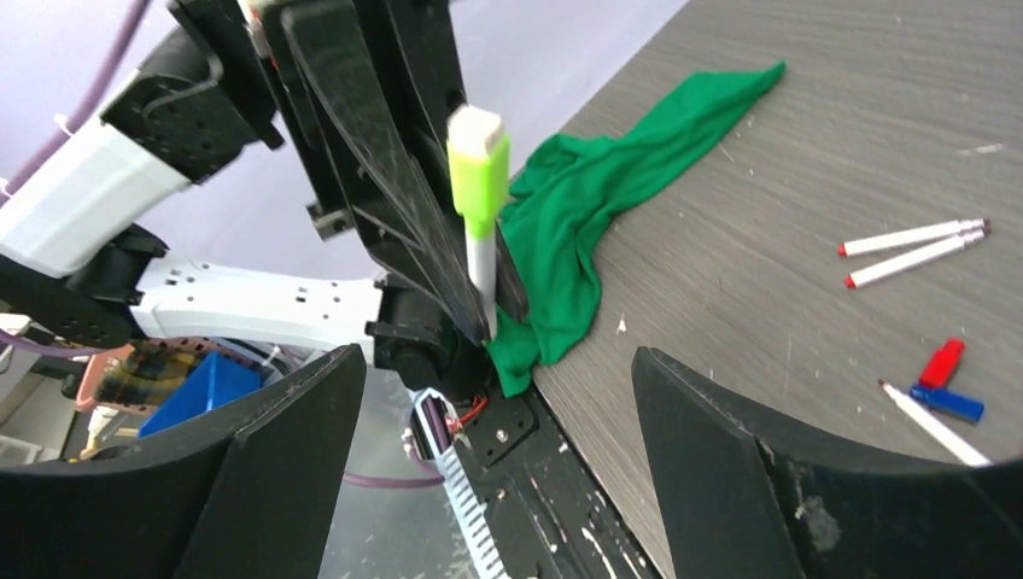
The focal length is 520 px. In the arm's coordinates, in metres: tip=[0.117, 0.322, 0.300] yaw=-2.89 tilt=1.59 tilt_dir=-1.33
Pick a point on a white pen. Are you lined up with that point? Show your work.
White pen: pixel (904, 238)
Spot straight below the gripper: (765, 567)
Error right in the image: about 0.160 m
Error up in the image: about 0.187 m
Image right, in the arm's axes = (cos(yaw), sin(yaw)) = (cos(-2.89), sin(-2.89)) = (-0.969, -0.249)
Image up, in the arm's axes = (-sin(yaw), cos(yaw)) = (0.249, -0.969)
Move = error right * image right + error up * image up = 0.160 * (-0.969, -0.249) + 0.187 * (0.249, -0.969) = (-0.108, -0.221) m
Goal = tip + move = (0.117, 0.322) + (-0.108, -0.221) = (0.009, 0.101) m
Length of the move = sqrt((-0.108)^2 + (-0.221)^2) = 0.246 m
Lined up (within 0.02 m)? 0.246 >= 0.02, so no
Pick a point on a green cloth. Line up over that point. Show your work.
Green cloth: pixel (588, 177)
Spot straight below the gripper: (765, 567)
Error right in the image: about -0.047 m
Error up in the image: about 0.369 m
Image right, in the arm's axes = (cos(yaw), sin(yaw)) = (cos(-2.89), sin(-2.89)) = (-0.969, -0.249)
Image up, in the arm's axes = (-sin(yaw), cos(yaw)) = (0.249, -0.969)
Move = error right * image right + error up * image up = -0.047 * (-0.969, -0.249) + 0.369 * (0.249, -0.969) = (0.137, -0.346) m
Goal = tip + move = (0.117, 0.322) + (0.137, -0.346) = (0.254, -0.024) m
Length of the move = sqrt(0.137^2 + (-0.346)^2) = 0.372 m
Lined up to begin with (within 0.02 m)? 0.372 >= 0.02, so no
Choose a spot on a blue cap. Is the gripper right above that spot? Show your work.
Blue cap: pixel (939, 398)
Spot straight below the gripper: (765, 567)
Error right in the image: about 0.125 m
Error up in the image: about 0.069 m
Image right, in the arm's axes = (cos(yaw), sin(yaw)) = (cos(-2.89), sin(-2.89)) = (-0.969, -0.249)
Image up, in the arm's axes = (-sin(yaw), cos(yaw)) = (0.249, -0.969)
Move = error right * image right + error up * image up = 0.125 * (-0.969, -0.249) + 0.069 * (0.249, -0.969) = (-0.104, -0.098) m
Goal = tip + move = (0.117, 0.322) + (-0.104, -0.098) = (0.013, 0.224) m
Length of the move = sqrt((-0.104)^2 + (-0.098)^2) = 0.143 m
Lined up (within 0.02 m)? 0.143 >= 0.02, so no
